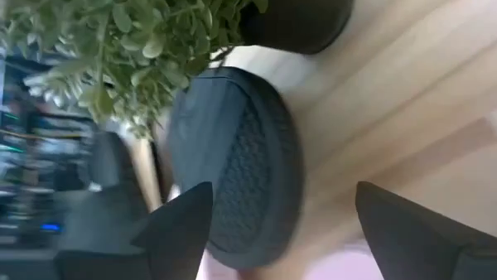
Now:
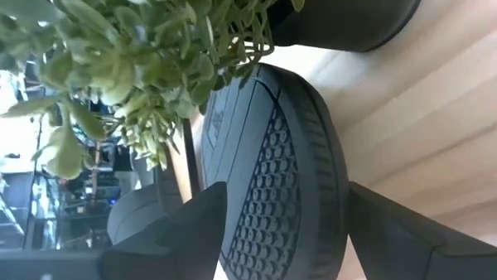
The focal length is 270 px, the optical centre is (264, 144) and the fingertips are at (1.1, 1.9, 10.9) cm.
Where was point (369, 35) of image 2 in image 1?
[314, 40]
